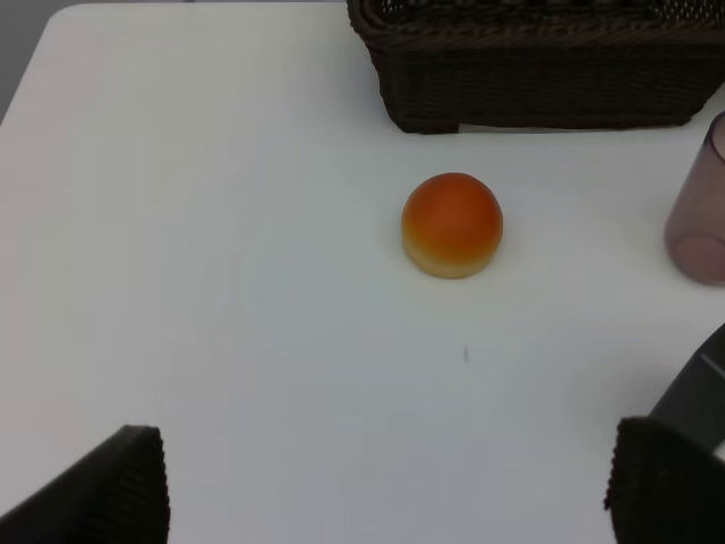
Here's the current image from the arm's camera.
the red-orange peach-like fruit width: 6.4 cm
viewer distance to the red-orange peach-like fruit: 42.3 cm
